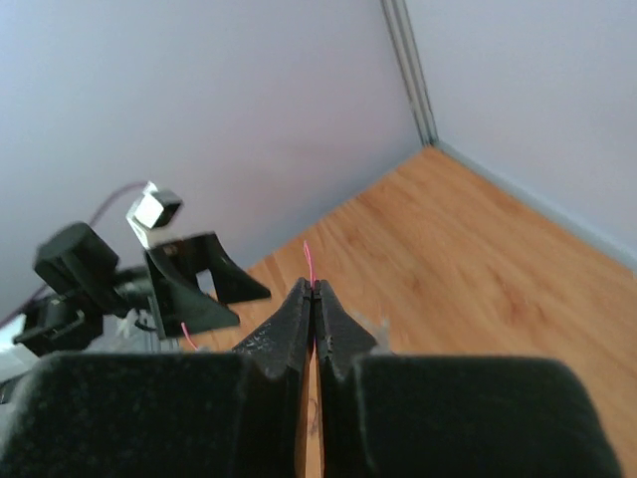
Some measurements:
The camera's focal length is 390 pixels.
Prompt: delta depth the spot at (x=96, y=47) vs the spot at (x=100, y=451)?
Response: Just about 56.0 centimetres.

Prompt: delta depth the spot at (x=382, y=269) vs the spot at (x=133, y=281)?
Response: Just about 26.6 centimetres.

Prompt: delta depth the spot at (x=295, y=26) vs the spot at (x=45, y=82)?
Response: Just about 9.3 centimetres.

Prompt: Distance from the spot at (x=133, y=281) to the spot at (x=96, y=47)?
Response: Best guess: 39.2 centimetres.

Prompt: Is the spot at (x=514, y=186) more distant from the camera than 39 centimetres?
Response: yes

